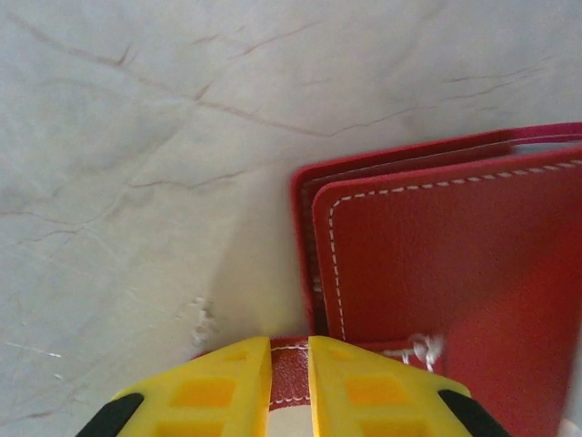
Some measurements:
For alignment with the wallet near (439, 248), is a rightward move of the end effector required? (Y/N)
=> Y
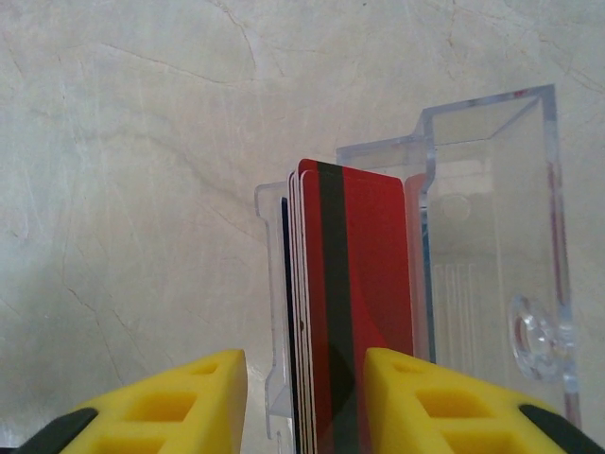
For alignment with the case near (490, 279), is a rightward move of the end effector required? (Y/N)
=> Y
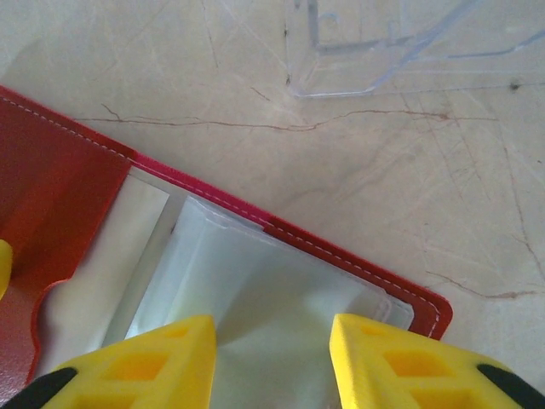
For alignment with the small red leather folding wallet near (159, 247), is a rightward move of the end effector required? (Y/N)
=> N
